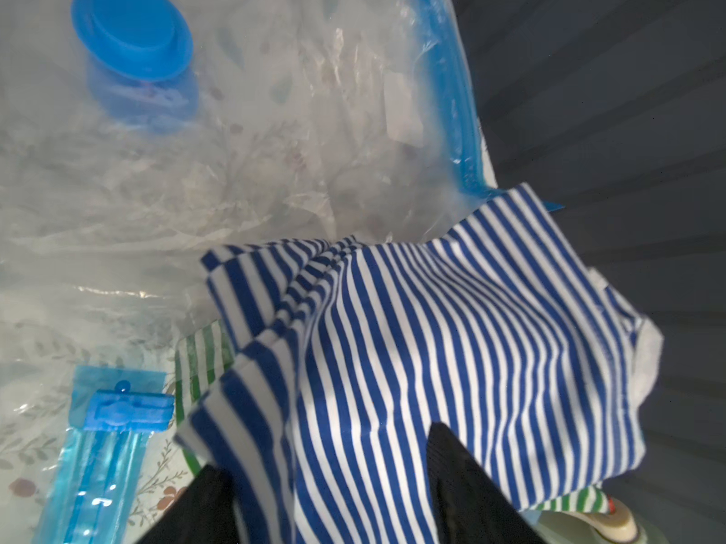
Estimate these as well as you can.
**Question:** What's the approach distance from the fingertips to the blue cloth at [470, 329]? No need to be exact.
**Answer:** roughly 7 cm

**Question:** Would a move to the left bring the gripper in line with the blue cloth? Write 1 for yes and 0 for no.
**Answer:** 0

